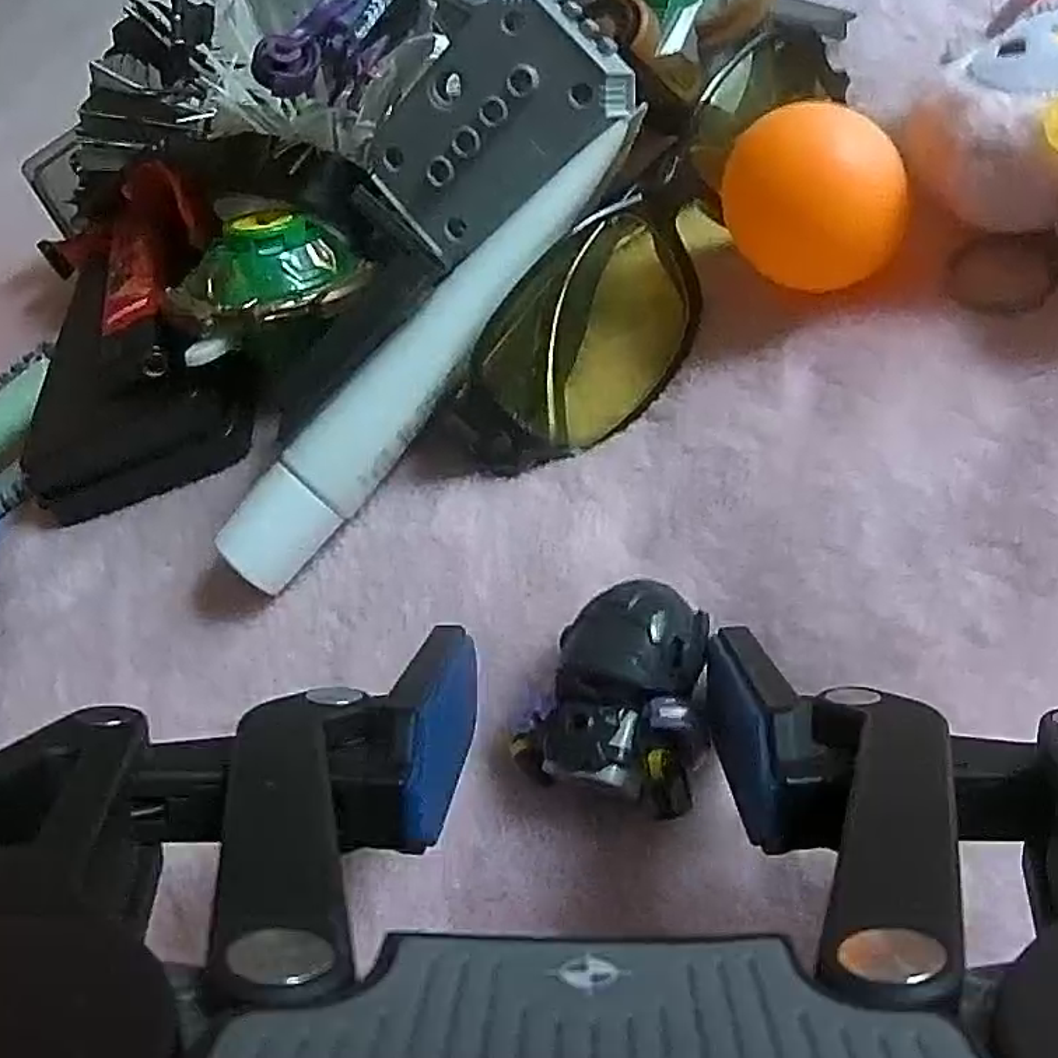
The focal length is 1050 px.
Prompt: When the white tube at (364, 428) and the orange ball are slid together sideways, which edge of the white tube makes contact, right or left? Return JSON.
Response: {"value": "right"}

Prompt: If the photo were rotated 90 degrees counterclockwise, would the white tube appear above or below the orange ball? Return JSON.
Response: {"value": "below"}

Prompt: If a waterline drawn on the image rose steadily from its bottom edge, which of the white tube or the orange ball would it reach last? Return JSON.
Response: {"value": "the orange ball"}

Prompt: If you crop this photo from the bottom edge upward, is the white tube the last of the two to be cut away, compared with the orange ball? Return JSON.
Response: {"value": "no"}

